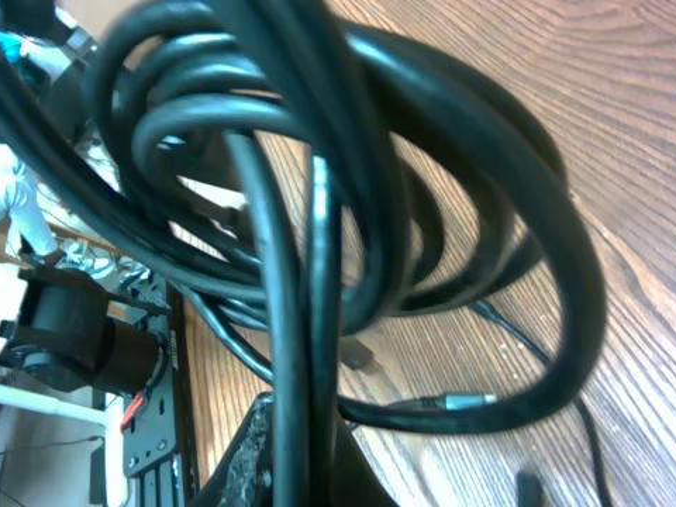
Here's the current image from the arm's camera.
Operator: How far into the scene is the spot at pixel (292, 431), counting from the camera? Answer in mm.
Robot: 66
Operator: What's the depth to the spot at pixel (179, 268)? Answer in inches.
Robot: 4.3
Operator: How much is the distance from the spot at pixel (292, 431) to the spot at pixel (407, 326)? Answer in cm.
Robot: 28.6
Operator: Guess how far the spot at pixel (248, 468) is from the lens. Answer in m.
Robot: 0.063
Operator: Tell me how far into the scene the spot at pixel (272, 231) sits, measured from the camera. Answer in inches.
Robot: 2.9
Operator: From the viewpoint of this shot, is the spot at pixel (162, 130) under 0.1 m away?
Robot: Yes
